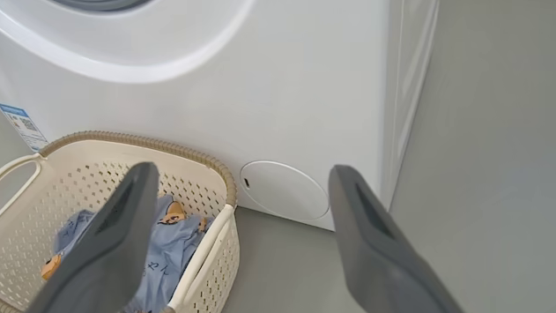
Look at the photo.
Operator: From where this photo was taken, how far away is the spot at pixel x=77, y=81 in centimetres? Tell me briefly.
Robot: 48.6 centimetres or so.
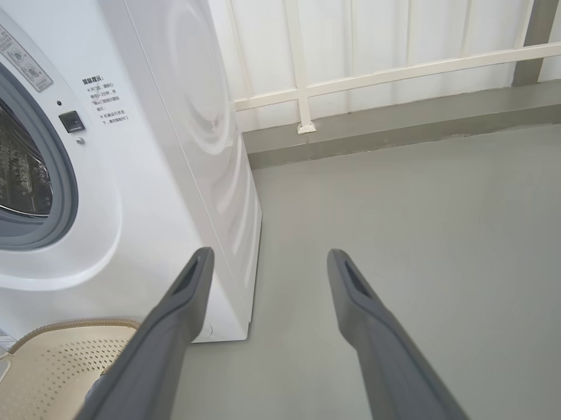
Operator: From where this photo was taken, how far away is the spot at pixel x=349, y=105 in centimetres? Tell me briefly.
Robot: 124.5 centimetres or so.
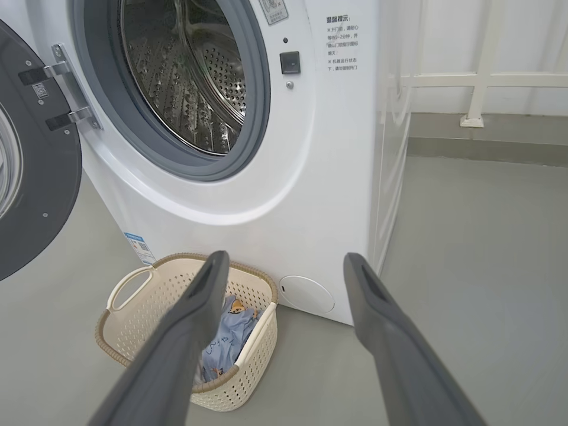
Operator: From where this photo was taken, how far away is the spot at pixel x=302, y=198 in centimetres? Tell me briefly.
Robot: 39.5 centimetres or so.
